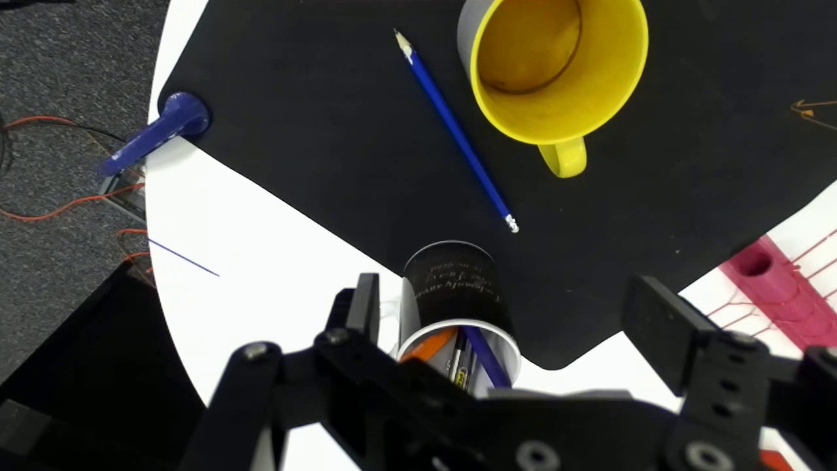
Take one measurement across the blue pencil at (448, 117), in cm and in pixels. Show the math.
True size ≈ 17.8 cm
Edge pixels: (395, 30), (517, 231)
Apparent size = √((517 − 395)² + (231 − 30)²) = 235 px
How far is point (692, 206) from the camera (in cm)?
35.8
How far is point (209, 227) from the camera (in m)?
0.38
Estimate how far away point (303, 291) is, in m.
0.41
